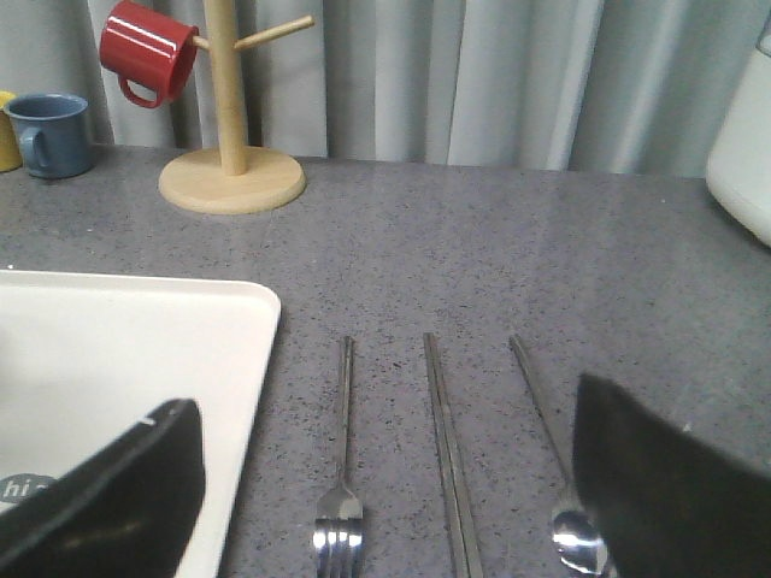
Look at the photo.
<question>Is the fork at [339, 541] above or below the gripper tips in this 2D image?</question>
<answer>In the 2D image, the fork at [339, 541] is below the gripper tips.</answer>
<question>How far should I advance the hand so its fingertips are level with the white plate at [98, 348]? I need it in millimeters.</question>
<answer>It's 265 millimeters.</answer>
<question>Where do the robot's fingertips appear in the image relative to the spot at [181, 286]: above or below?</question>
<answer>The robot's fingertips appear below the spot at [181, 286] in the image.</answer>
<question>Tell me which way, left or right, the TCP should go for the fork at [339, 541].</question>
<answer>Left, judging by the image.</answer>
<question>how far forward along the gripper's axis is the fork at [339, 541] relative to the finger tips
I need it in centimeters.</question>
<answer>Approx. 13.4 centimeters.</answer>
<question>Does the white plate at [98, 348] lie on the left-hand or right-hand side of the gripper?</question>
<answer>Left, no doubt.</answer>
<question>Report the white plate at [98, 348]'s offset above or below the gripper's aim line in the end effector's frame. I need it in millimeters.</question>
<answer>You'd move 119 millimeters down.</answer>
